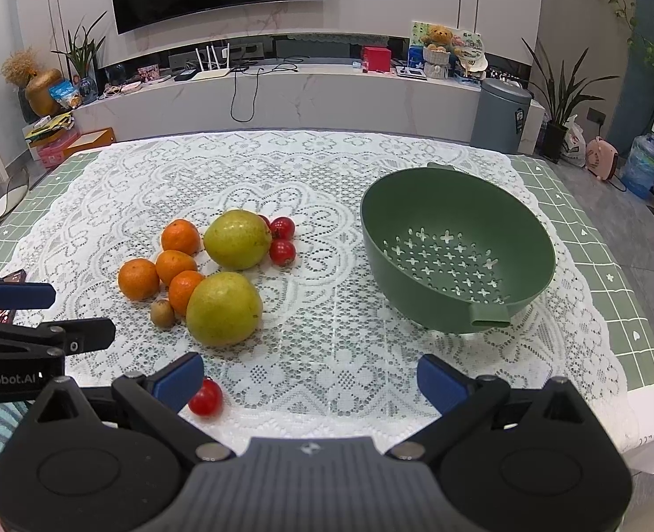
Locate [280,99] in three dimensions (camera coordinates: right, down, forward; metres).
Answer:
(-0.225, -0.846, 1.518)

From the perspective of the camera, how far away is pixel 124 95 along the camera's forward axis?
4.836 feet

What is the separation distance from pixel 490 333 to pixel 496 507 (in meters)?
0.297

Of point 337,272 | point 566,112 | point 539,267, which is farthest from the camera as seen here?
point 566,112

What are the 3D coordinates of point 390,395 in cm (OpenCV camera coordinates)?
(5.4, 10.7, 25.8)

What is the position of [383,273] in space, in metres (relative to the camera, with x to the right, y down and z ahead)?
(0.047, 0.006, 0.270)

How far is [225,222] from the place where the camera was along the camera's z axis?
32.1 centimetres

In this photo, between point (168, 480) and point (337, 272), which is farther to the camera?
point (337, 272)

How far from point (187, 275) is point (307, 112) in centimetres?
149.3

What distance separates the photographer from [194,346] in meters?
0.287

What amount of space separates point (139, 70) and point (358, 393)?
225.6 centimetres

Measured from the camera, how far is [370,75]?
140.5cm

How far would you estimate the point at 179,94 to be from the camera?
148.9 centimetres

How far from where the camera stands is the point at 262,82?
1455 mm

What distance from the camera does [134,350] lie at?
0.279 meters

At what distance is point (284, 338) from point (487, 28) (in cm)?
194.2

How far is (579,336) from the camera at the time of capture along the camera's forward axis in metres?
0.289

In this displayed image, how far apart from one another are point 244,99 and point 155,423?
5.747ft

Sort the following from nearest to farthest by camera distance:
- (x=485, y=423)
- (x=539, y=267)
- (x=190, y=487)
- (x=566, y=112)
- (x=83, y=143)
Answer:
(x=190, y=487) → (x=485, y=423) → (x=539, y=267) → (x=566, y=112) → (x=83, y=143)

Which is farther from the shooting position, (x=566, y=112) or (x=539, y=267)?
(x=566, y=112)

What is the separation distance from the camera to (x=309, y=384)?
10.42 inches

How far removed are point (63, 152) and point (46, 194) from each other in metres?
1.556
